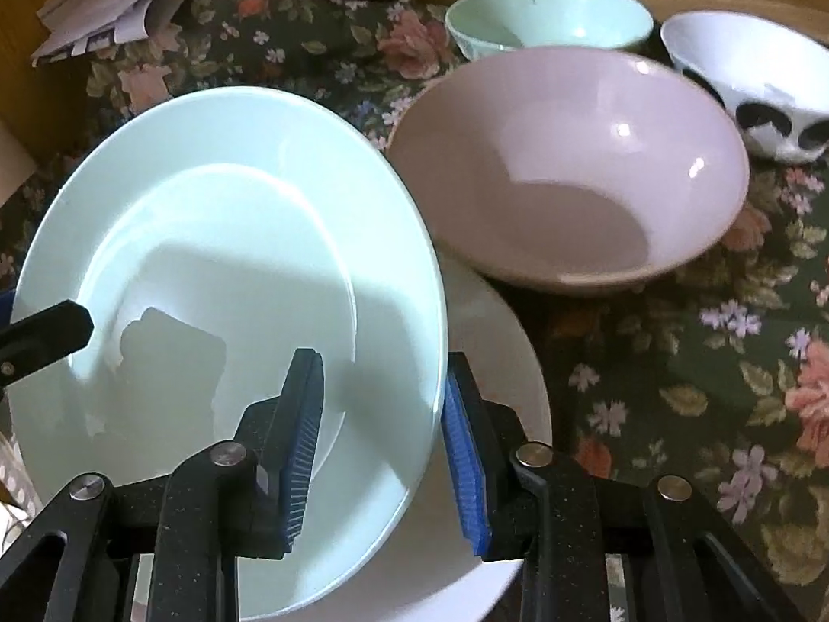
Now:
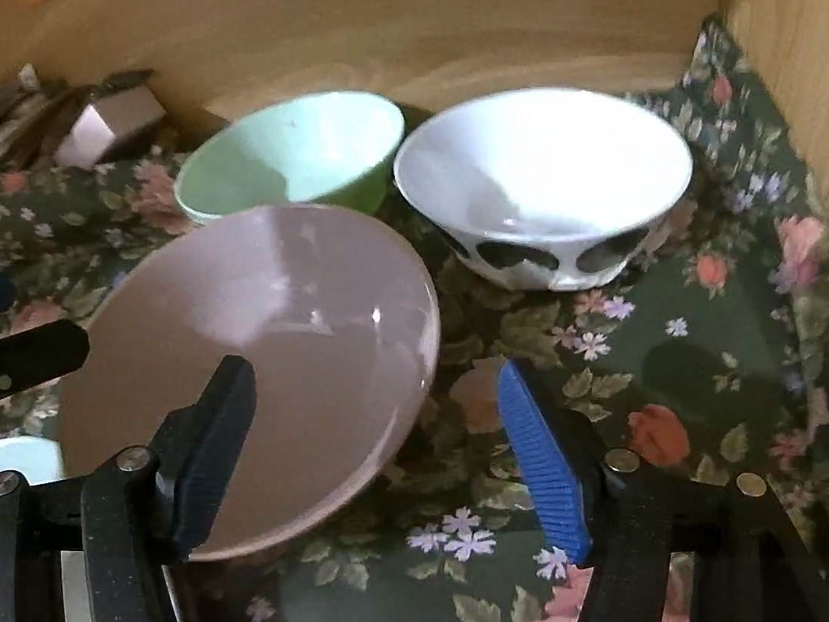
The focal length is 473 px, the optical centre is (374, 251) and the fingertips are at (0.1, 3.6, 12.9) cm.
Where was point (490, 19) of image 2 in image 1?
out of view
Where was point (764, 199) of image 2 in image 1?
out of view
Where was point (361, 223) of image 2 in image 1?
[669, 72]
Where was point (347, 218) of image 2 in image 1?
[657, 66]
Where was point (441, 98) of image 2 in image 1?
[663, 6]
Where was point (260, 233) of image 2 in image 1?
[569, 65]
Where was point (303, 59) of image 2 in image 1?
out of view
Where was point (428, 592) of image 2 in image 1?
[722, 359]
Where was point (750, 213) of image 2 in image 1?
out of view
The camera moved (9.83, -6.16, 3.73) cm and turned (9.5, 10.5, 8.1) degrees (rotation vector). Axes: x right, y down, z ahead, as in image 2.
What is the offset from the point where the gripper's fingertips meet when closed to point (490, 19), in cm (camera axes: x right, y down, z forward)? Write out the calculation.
Same point in image 1: out of view, so can't triangulate
Estimated depth ≈ 27.4 cm
Right of the camera ≈ 7.6 cm
Down from the camera ≈ -15.1 cm
From the fingertips = (right, down, depth) - fingertips = (7.6, -15.1, 27.4) - (0.1, 3.6, 12.9) = (7.5, -18.7, 14.5) cm
Between the fingers? no
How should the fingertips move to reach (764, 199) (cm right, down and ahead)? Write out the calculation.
Same point in image 1: out of view, so can't triangulate
Estimated depth ≈ 20.4 cm
Right of the camera ≈ 22.7 cm
Down from the camera ≈ -3.0 cm
From the fingertips = (right, down, depth) - fingertips = (22.7, -3.0, 20.4) - (0.1, 3.6, 12.9) = (22.6, -6.6, 7.5) cm
Between the fingers? no
